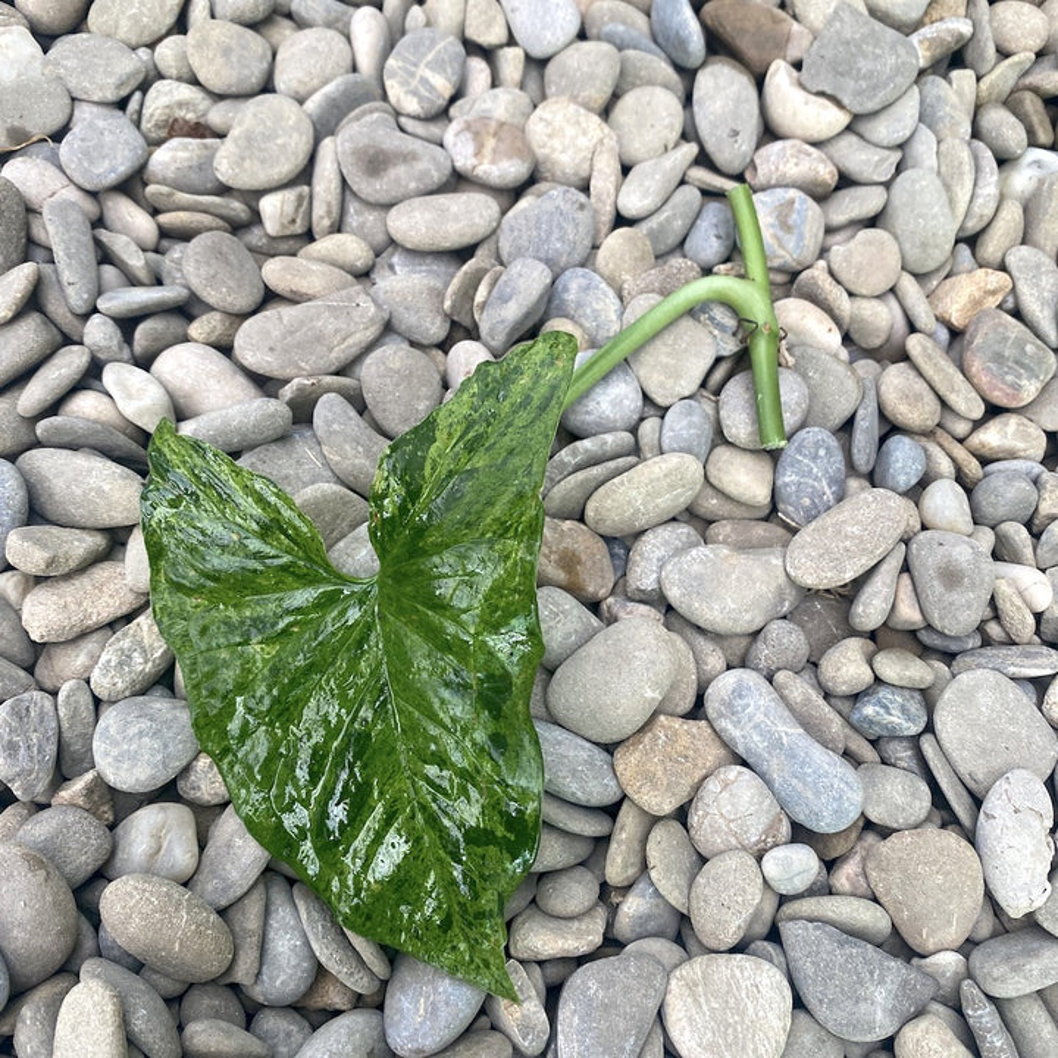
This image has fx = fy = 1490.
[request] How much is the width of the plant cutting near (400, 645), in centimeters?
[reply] roughly 12.2 cm
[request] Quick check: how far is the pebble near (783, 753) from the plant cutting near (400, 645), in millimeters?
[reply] Estimated: 127 mm.
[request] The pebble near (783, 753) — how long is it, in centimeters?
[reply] About 6.1 cm.
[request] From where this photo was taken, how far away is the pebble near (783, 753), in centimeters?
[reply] 46.1 cm or so.
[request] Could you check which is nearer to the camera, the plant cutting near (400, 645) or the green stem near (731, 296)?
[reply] The plant cutting is closer.
